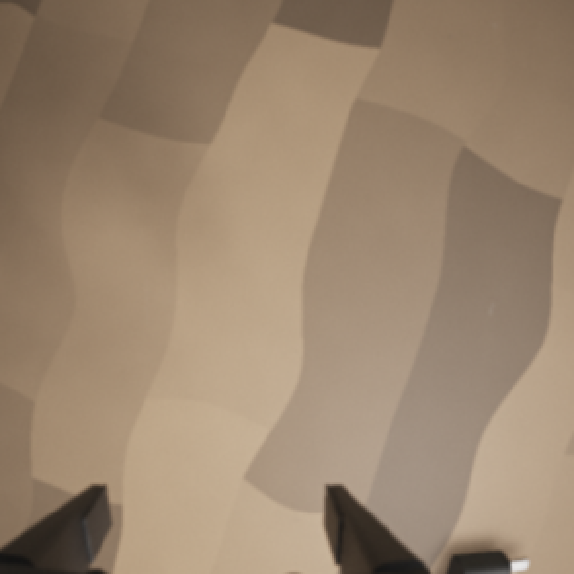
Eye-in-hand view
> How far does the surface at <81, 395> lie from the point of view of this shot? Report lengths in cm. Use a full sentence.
Looking through the camera, the surface at <81, 395> is about 21.1 centimetres away.
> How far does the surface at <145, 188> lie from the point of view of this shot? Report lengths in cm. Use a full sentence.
Looking through the camera, the surface at <145, 188> is about 20.7 centimetres away.
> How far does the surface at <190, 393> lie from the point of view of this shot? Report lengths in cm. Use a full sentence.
Looking through the camera, the surface at <190, 393> is about 21.3 centimetres away.
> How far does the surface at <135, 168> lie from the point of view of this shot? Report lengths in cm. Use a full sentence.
Looking through the camera, the surface at <135, 168> is about 20.7 centimetres away.
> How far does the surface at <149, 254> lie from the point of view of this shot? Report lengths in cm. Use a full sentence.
Looking through the camera, the surface at <149, 254> is about 20.9 centimetres away.
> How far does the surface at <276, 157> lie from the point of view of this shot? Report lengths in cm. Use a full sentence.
Looking through the camera, the surface at <276, 157> is about 21.0 centimetres away.
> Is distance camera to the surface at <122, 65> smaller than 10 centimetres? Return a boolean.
False
